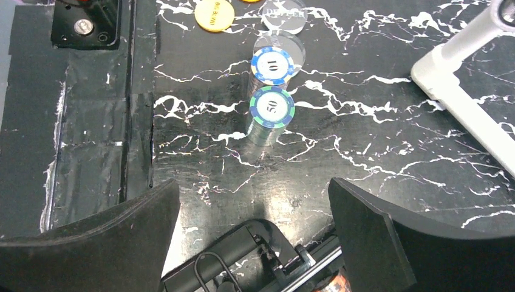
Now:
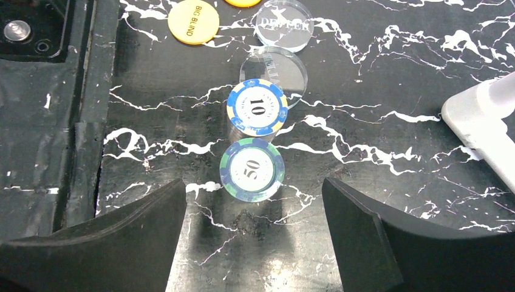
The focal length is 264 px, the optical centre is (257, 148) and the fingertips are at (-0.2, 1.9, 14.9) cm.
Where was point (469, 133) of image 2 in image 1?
[431, 87]
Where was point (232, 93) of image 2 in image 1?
[254, 58]
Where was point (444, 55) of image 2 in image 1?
[411, 31]
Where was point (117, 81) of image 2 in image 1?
[160, 61]
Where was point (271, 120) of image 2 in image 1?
[282, 74]
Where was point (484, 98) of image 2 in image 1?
[438, 56]
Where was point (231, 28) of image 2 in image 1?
[243, 18]
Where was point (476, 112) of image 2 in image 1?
[431, 67]
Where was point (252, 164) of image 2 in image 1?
[272, 103]
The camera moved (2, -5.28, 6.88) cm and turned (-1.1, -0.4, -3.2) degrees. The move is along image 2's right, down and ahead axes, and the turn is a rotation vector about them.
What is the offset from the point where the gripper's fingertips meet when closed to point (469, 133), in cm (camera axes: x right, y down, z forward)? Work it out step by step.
In image 1: (431, 87)
Lens distortion: small
With the camera's turn undone = (431, 87) rotated by (1.1, 0.4, 3.2) degrees = (438, 91)
Parallax in y = 91 - 133 = -42 px
Pixels from centre = 91 - 148 = -57 px
Depth = (focal length * move down - pixels from centre * move ahead) / parallax = (264 * (-5.28) - (-57) * 6.88) / (-42) = (-1393.92 - (-392.16)) / (-42) = -1001.76 / (-42) = 23.9 cm
Right of the camera ~ 19.4 cm
Down from the camera ~ -1.4 cm
From the fingertips = (right, down, depth) - fingertips = (19.4, -1.4, 23.9) - (-0.2, 1.9, 14.9) = (19.6, -3.3, 9.0) cm
Would closing now pinch that exact spot? no
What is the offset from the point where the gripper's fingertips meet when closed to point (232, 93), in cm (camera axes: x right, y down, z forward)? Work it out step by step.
In image 1: (254, 58)
Lens distortion: small
With the camera's turn undone = (254, 58) rotated by (1.1, 0.4, 3.2) degrees = (261, 52)
Parallax in y = 52 - 93 = -41 px
Pixels from centre = 52 - 148 = -96 px
Depth = (focal length * move down - pixels from centre * move ahead) / parallax = (264 * (-5.28) - (-96) * 6.88) / (-41) = (-1393.92 - (-660.48)) / (-41) = -733.44 / (-41) = 17.9 cm
Right of the camera = (x - centre x) * depth / focal length = (232 - 257) * 17.9 / 264 = -1.7 cm
Down from the camera = (y - centre y) * depth / focal length = (93 - 148) * 17.9 / 264 = -3.7 cm
From the fingertips = (right, down, depth) - fingertips = (-1.7, -3.7, 17.9) - (-0.2, 1.9, 14.9) = (-1.5, -5.6, 3.0) cm
Would closing now pinch that exact spot? no
